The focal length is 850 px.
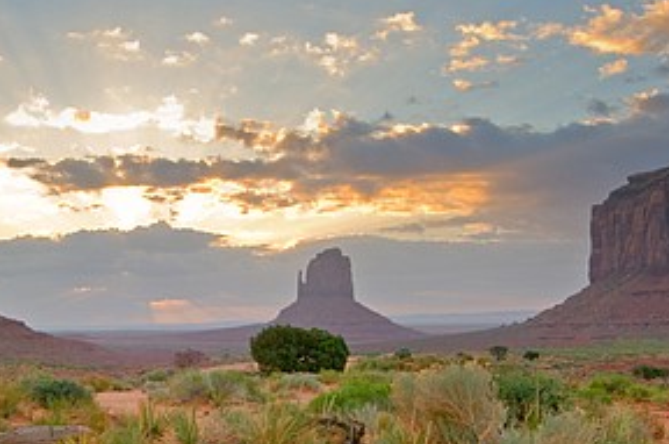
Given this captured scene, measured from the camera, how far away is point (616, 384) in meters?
23.2

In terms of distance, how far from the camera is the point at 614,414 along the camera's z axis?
11051mm

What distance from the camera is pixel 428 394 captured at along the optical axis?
10667 millimetres

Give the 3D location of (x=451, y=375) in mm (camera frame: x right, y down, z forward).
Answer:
(1397, 1934, 10921)

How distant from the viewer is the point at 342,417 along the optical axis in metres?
10.9

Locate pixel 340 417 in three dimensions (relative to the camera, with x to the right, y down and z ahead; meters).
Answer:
(0.04, 2.51, 10.90)

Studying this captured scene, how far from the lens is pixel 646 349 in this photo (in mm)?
63362

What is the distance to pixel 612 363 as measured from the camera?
4417 cm

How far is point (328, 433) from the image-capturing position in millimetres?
10257

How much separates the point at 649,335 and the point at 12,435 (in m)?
82.5

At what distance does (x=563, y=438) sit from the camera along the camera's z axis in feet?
27.1

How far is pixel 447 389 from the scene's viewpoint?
35.1ft

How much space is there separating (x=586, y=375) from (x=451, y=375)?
25465 mm

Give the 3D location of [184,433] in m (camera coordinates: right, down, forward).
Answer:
(-1.59, 2.25, 8.76)
